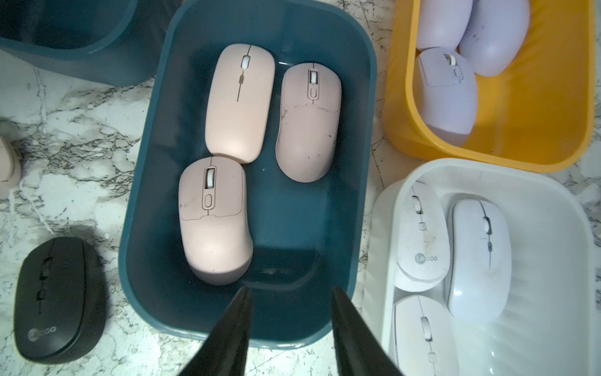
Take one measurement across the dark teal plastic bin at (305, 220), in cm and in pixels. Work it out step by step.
Actual size ~ 16.4 cm
Opposite edges: (139, 153), (365, 185)
Size in the image = sqrt((365 - 139)**2 + (185 - 153)**2) = 228 px
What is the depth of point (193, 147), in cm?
20.9
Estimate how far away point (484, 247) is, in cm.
20.1
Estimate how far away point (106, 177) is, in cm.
21.1
